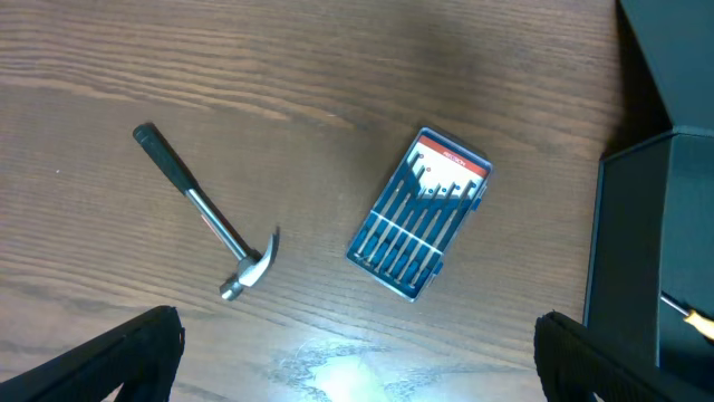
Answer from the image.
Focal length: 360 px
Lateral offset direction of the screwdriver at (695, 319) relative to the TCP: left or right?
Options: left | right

right

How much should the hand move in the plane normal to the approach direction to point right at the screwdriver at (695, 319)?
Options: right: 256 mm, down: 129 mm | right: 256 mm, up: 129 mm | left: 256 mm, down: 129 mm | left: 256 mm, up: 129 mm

right: 256 mm, down: 129 mm

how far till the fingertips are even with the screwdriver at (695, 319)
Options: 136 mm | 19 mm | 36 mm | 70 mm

136 mm

